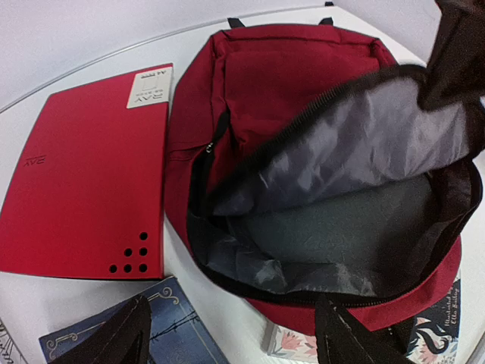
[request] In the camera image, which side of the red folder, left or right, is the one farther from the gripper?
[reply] left
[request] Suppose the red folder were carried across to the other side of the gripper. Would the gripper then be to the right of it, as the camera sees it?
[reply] no
